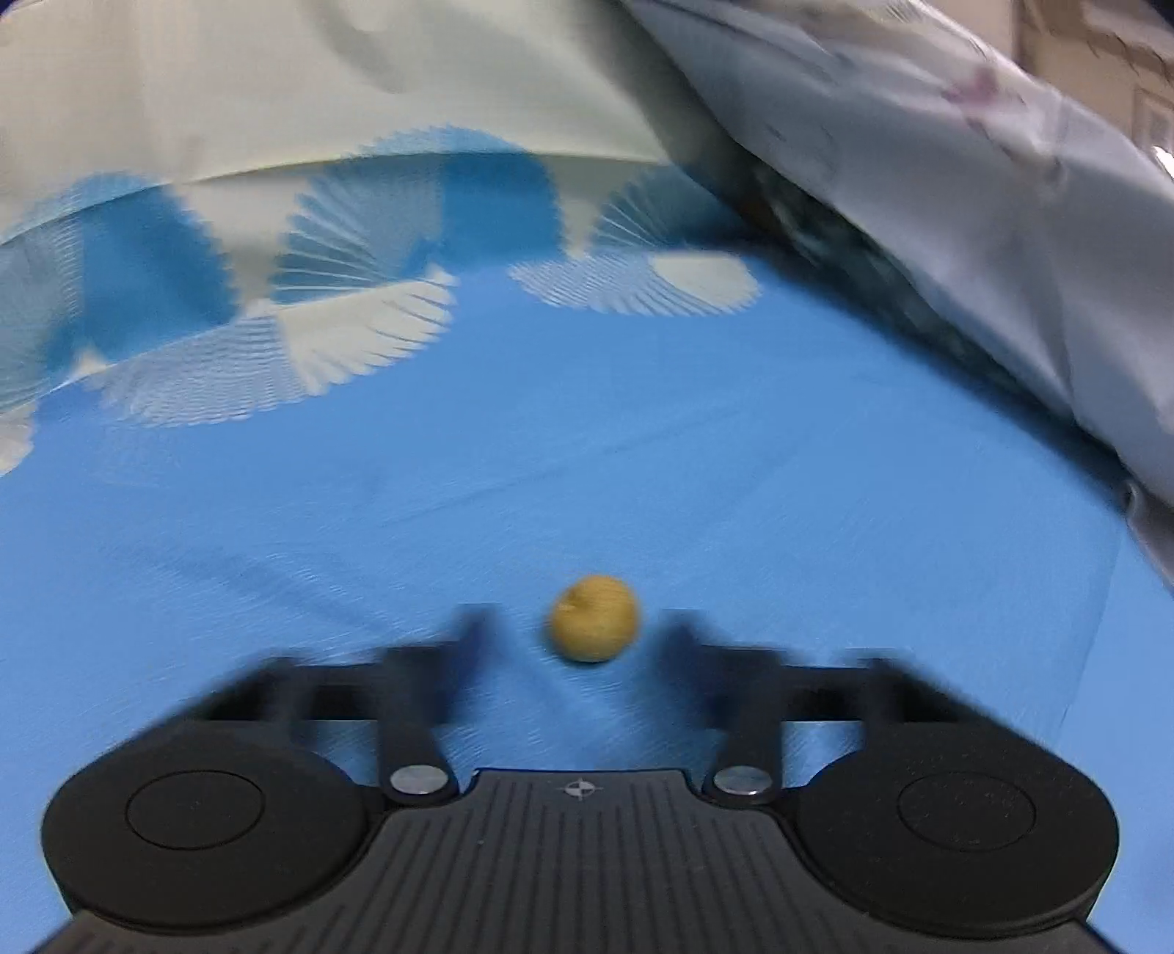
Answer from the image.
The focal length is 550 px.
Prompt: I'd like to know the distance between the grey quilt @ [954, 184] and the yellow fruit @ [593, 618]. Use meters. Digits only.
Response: 0.447

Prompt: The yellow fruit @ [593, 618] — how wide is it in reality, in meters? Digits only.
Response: 0.026

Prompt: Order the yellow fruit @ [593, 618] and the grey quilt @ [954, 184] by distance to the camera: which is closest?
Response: yellow fruit

